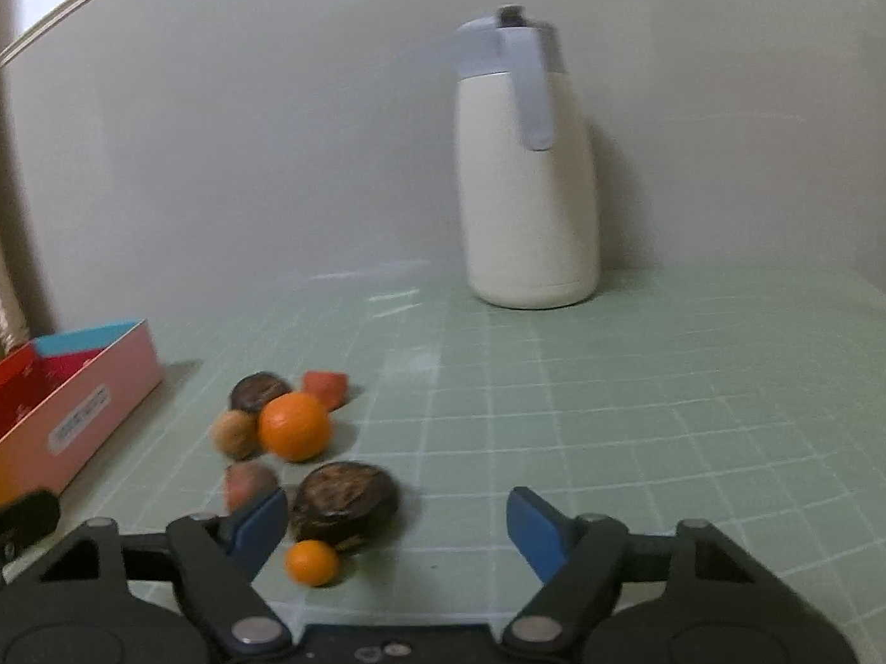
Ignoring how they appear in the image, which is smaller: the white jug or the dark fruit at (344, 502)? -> The dark fruit
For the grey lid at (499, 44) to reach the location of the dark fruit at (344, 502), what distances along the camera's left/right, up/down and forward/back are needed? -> Left 4.0 in, then down 12.6 in, then back 4.7 in
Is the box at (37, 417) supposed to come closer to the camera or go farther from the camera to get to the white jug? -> Farther
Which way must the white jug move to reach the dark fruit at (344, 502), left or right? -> Left
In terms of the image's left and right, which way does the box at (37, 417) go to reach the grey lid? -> Right
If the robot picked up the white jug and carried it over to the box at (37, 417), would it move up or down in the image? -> Down
